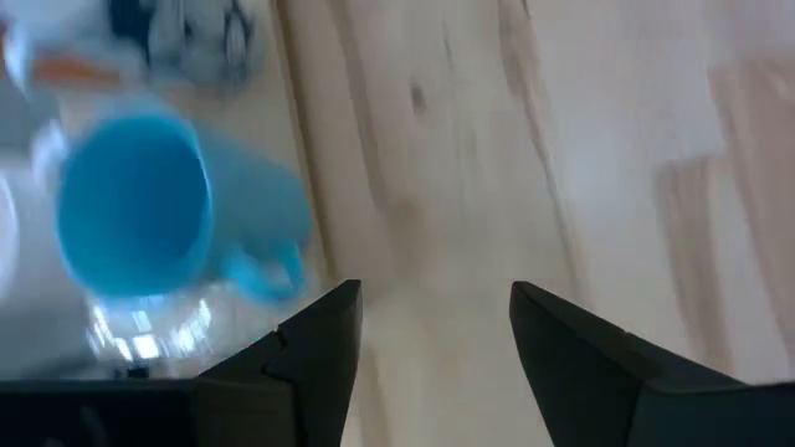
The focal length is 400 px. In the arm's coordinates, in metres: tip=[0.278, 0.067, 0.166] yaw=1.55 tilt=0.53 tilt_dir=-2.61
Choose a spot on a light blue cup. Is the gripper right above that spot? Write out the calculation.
Light blue cup: pixel (183, 211)
Going straight down, the gripper lands at: (492, 279)
Offset right in the picture ~ -0.159 m
Offset up in the picture ~ 0.040 m
Picture right, in the arm's axes = (cos(yaw), sin(yaw)) = (cos(1.55), sin(1.55)) = (0.021, 1.000)
Picture up, in the arm's axes = (-sin(yaw), cos(yaw)) = (-1.000, 0.021)
Move = offset right * picture right + offset up * picture up = -0.159 * (0.021, 1.000) + 0.040 * (-1.000, 0.021) = (-0.043, -0.158) m
New position = tip + move = (0.278, 0.067) + (-0.043, -0.158) = (0.235, -0.091) m
Length of the move = sqrt((-0.043)**2 + (-0.158)**2) = 0.164 m
Lined up (within 0.02 m)? 0.164 >= 0.02, so no
